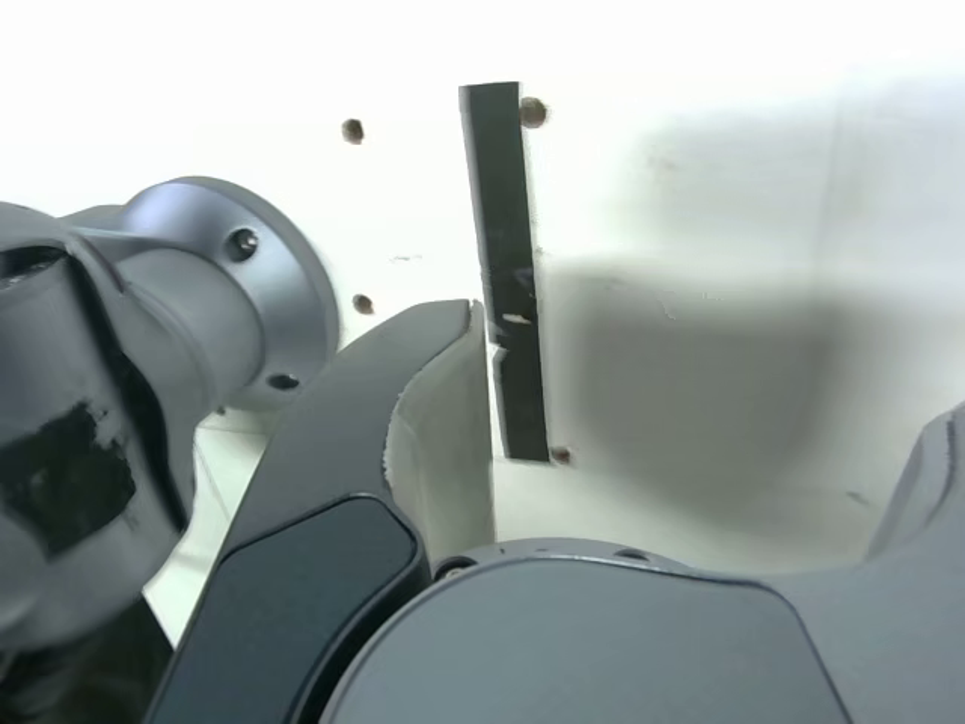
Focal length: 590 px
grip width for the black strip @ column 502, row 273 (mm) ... 19
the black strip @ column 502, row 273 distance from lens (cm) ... 21.7
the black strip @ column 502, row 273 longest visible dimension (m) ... 0.150
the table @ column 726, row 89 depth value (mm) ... 168
